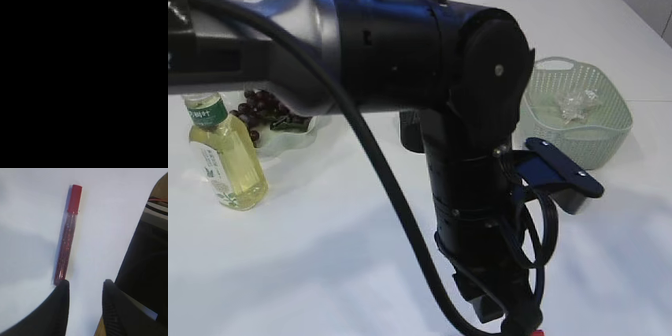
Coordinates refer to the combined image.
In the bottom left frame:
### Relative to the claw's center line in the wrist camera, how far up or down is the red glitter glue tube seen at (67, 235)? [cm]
up 1.1 cm

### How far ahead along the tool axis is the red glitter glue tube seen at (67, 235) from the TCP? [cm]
9.5 cm

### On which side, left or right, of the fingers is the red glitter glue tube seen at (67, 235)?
left

